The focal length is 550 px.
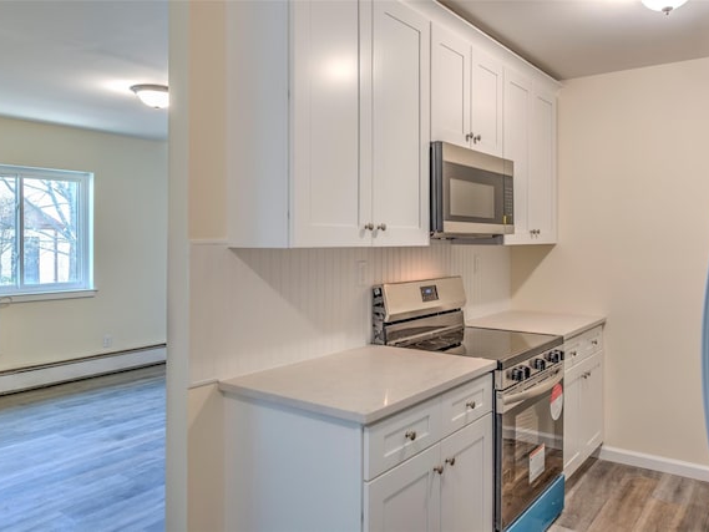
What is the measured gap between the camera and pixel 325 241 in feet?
6.09

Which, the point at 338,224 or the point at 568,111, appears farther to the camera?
the point at 568,111

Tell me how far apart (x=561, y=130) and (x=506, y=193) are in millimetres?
1087

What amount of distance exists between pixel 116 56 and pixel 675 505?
4.03 metres

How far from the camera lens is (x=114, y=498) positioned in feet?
9.55

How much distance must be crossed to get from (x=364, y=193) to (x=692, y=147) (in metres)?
2.31

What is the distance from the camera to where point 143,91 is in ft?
12.9

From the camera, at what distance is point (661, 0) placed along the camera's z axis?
2241 mm

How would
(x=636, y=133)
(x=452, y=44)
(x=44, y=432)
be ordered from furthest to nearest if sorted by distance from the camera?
(x=44, y=432) → (x=636, y=133) → (x=452, y=44)

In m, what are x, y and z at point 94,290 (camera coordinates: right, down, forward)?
(-2.64, 0.25, 5.63)

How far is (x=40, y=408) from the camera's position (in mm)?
4570

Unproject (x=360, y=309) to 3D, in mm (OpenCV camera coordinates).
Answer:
(29, 199, 2515)

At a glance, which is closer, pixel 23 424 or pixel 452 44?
pixel 452 44

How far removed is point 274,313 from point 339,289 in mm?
384

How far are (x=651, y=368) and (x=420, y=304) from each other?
1680 millimetres

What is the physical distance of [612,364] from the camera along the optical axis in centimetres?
348

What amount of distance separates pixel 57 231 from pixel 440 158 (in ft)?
14.9

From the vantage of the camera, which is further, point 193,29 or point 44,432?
point 44,432

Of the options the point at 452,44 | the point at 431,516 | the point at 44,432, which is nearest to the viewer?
the point at 431,516

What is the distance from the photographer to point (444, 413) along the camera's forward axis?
1897 mm

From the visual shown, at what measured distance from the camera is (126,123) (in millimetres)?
5244

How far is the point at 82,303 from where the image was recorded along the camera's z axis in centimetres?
556

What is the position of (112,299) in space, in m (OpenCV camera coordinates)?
(-2.53, 0.35, 5.80)
